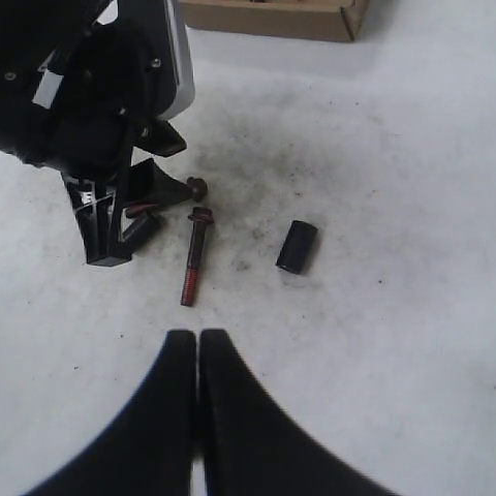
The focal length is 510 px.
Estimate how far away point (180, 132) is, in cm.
42.4
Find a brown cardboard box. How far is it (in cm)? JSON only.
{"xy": [314, 20], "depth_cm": 36.2}
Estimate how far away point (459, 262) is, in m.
0.305
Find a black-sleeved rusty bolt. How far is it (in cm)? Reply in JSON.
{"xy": [202, 217], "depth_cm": 37.7}
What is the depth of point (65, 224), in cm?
45.2
